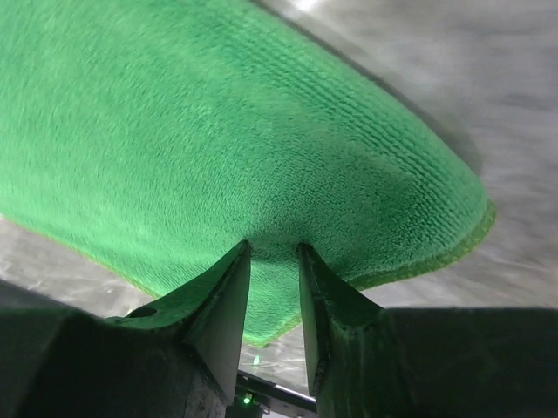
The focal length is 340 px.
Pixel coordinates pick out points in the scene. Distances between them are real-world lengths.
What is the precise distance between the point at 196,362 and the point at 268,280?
9.5 cm

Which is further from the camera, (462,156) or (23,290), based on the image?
(23,290)

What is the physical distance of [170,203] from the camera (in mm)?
141

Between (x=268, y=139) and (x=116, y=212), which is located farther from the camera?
(x=116, y=212)

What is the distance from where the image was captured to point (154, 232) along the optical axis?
15.8 centimetres

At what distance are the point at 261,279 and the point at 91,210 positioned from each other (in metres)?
0.08

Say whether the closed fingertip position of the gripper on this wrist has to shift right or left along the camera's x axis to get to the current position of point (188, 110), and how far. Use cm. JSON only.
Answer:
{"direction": "left", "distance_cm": 2.5}

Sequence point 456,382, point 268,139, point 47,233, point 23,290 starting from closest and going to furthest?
point 456,382 < point 268,139 < point 47,233 < point 23,290

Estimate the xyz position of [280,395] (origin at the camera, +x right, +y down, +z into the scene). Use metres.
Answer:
(-0.006, 0.203, 0.367)

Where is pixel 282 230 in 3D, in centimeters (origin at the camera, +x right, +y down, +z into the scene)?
(-0.1, 0.9, 13.6)

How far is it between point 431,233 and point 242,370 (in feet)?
0.94

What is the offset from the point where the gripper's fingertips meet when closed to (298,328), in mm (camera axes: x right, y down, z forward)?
(14, 61, 75)

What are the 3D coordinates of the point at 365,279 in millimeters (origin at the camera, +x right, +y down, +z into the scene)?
(33, 30, 143)

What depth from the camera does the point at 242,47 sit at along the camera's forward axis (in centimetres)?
8.8

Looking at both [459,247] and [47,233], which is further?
[47,233]

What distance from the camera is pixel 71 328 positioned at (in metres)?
0.03

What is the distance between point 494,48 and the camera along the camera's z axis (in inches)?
3.02

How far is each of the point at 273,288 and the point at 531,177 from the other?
112 millimetres

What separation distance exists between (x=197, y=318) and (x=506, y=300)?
0.14m

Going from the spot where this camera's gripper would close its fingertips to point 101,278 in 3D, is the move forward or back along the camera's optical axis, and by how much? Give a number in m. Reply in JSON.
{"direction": "forward", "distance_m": 0.079}

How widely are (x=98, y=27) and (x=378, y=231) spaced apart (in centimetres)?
10.8

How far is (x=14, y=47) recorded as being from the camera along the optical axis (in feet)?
0.33

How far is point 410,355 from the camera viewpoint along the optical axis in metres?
0.03

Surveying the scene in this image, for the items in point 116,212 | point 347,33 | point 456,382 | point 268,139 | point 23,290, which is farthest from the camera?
point 23,290

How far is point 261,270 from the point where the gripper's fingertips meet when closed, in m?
0.01

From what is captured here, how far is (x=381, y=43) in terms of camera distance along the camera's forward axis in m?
0.08

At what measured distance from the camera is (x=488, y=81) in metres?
0.08
